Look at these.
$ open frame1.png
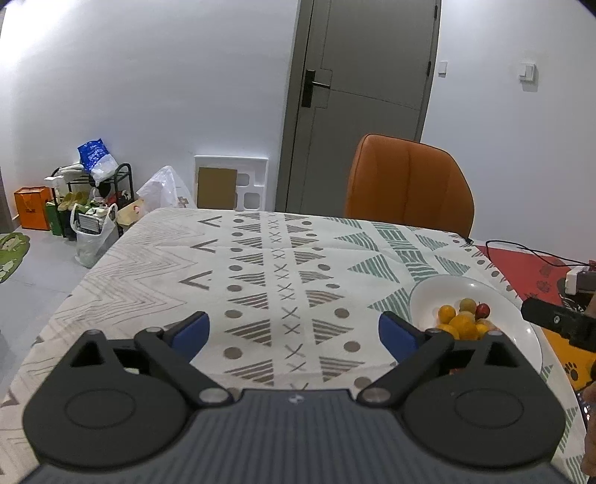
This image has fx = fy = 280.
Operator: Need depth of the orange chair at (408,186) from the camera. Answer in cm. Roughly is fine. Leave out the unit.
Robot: 80
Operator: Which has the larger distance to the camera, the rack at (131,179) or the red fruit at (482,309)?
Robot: rack
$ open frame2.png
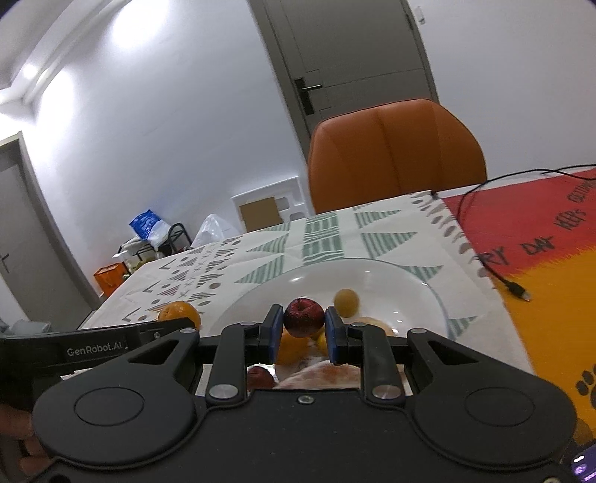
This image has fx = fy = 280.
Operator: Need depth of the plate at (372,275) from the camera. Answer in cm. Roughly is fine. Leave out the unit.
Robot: 25
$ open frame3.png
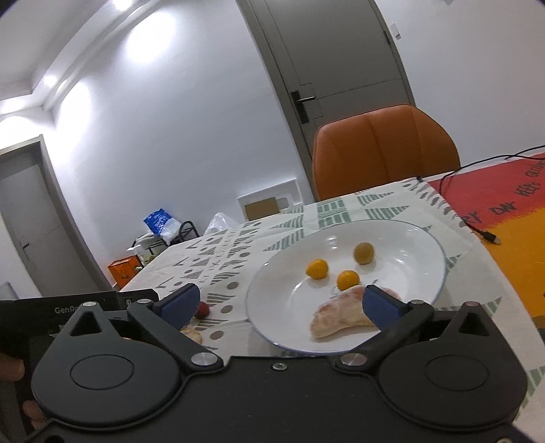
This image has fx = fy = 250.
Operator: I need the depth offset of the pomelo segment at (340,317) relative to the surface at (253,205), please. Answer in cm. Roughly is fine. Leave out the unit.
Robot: -162
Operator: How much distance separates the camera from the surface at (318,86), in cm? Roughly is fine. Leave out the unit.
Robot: 147
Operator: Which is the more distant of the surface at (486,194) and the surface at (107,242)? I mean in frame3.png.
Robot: surface at (107,242)
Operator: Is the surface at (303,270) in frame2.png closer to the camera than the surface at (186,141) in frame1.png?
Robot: yes
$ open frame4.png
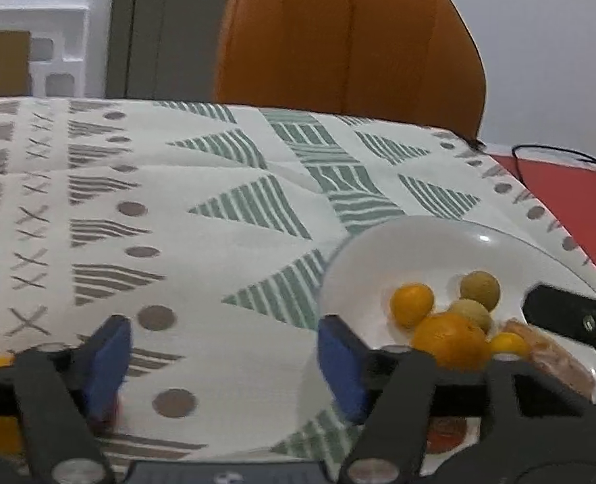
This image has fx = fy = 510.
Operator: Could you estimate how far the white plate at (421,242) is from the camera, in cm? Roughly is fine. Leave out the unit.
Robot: 29
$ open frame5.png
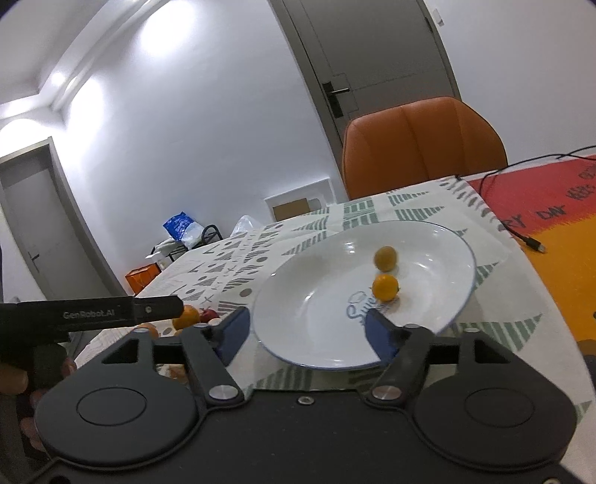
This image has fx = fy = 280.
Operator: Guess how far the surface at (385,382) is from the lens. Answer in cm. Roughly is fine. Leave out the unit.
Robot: 6
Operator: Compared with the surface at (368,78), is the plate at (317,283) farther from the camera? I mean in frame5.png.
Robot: no
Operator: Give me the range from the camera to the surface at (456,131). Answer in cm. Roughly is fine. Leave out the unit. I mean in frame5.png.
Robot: 65
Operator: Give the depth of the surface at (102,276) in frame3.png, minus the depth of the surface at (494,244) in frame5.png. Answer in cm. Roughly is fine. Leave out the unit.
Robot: 204
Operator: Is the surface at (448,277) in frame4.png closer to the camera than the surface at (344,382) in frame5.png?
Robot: no
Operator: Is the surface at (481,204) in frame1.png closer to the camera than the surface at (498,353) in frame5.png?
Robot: no
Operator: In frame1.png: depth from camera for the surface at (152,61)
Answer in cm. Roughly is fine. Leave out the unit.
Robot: 122
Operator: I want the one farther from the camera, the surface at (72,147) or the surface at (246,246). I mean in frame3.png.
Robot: surface at (72,147)
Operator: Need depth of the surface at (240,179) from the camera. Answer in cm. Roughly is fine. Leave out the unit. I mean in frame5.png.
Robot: 184
